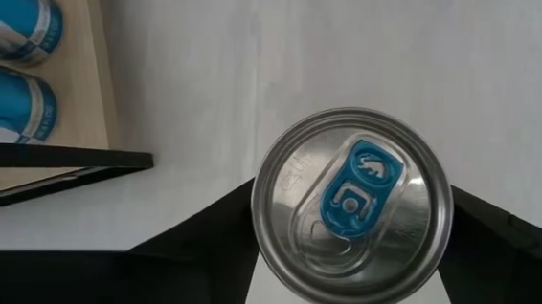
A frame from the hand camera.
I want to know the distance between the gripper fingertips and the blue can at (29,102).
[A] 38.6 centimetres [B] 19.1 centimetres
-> B
